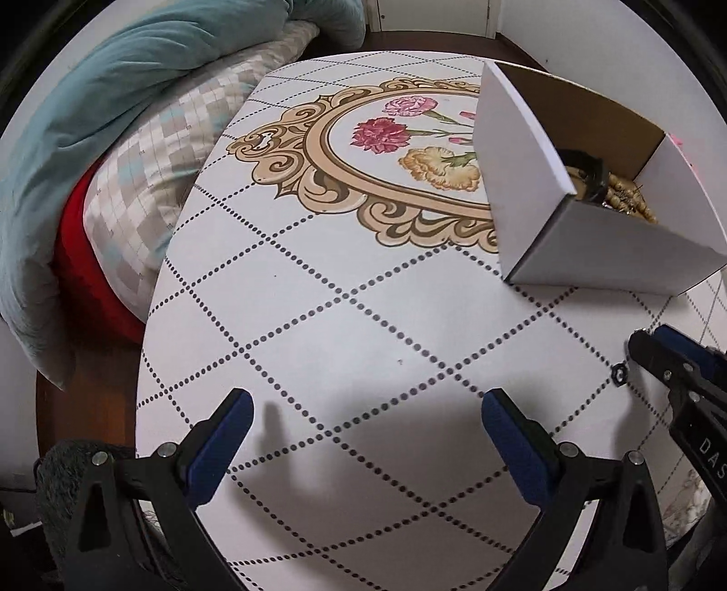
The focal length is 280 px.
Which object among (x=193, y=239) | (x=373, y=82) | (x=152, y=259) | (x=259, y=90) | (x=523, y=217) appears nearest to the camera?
(x=523, y=217)

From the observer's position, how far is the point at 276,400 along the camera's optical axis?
128 mm

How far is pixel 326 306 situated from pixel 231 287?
62 millimetres

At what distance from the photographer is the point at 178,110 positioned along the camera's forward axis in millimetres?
207

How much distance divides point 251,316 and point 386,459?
10.1cm

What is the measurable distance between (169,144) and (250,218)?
0.18m

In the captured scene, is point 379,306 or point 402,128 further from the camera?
point 402,128

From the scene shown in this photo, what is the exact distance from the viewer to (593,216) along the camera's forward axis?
0.07 meters

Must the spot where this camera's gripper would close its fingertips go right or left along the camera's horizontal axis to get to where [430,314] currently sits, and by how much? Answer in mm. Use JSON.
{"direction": "right", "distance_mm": 32}

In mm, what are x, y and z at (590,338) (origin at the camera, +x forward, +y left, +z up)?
(119, -126, -17)

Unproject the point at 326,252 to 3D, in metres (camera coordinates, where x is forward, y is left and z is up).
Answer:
(0.151, 0.022, 0.031)

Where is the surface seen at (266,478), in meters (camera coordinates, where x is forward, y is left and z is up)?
(0.115, 0.050, -0.085)

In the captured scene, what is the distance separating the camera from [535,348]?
0.12m

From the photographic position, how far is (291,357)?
134mm

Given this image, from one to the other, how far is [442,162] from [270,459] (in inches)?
8.12

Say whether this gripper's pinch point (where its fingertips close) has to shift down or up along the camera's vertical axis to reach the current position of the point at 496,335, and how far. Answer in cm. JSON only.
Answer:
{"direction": "up", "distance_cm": 2.2}

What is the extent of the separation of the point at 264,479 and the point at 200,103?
0.38 metres

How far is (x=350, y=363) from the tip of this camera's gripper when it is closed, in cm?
1.2

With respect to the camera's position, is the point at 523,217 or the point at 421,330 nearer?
the point at 523,217

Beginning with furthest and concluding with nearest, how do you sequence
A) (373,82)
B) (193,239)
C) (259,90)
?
(259,90) > (373,82) > (193,239)

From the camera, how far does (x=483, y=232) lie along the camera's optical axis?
0.15 m

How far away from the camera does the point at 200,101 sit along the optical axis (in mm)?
222

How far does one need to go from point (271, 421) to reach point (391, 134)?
8.10 inches

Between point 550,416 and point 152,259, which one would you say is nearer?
point 550,416

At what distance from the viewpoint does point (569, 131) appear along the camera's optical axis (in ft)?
0.43

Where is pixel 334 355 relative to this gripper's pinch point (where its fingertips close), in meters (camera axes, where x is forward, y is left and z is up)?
(0.002, 0.015, 0.013)

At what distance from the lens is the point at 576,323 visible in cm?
12.3
